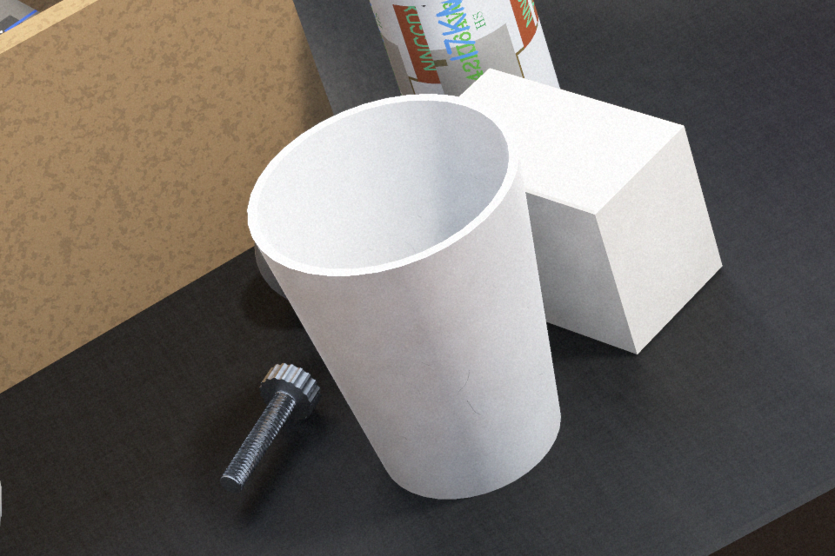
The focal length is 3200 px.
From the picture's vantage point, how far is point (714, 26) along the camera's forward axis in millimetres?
1156

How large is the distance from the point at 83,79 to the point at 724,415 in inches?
9.54

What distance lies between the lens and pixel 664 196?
101.8 centimetres

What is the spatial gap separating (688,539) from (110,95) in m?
0.256

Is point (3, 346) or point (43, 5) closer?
point (3, 346)

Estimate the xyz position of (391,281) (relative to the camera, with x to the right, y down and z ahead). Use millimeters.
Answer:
(-7, 1, 930)

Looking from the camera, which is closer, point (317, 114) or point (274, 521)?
point (274, 521)

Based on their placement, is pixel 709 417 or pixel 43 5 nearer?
pixel 709 417

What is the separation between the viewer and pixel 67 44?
3.458 feet

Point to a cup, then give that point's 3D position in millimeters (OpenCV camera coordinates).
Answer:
(432, 314), at (4, 11, 942)

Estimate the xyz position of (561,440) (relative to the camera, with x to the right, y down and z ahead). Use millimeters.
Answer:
(45, 51, 1010)

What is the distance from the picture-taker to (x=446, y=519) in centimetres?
99.6

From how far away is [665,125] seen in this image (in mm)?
1017

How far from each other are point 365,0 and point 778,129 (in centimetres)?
20.2

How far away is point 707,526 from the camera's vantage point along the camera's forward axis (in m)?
0.963

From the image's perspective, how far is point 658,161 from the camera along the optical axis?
101.1 cm

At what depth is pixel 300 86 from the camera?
1.109 m

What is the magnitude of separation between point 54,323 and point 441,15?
174mm
